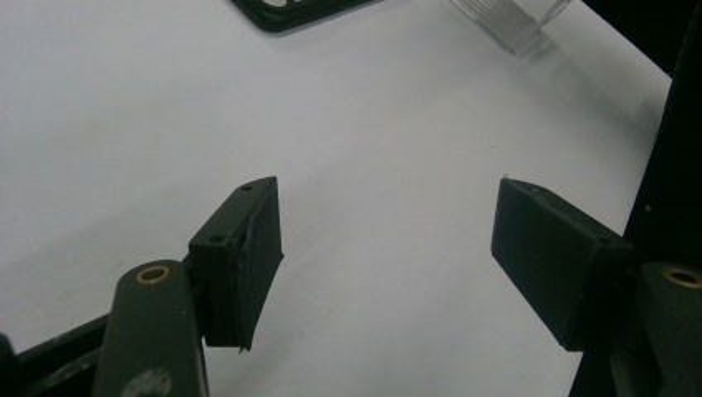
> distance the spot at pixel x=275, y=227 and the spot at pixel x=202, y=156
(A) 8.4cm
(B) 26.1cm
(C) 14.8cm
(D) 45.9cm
A
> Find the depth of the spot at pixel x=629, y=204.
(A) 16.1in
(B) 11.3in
B
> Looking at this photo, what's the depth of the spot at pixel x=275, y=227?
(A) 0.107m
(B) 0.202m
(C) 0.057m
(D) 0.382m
A
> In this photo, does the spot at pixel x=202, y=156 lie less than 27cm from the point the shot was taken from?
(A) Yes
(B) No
A
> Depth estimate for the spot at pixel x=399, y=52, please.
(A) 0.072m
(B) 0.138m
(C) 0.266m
C
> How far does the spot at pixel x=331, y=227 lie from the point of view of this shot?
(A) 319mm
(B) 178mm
B
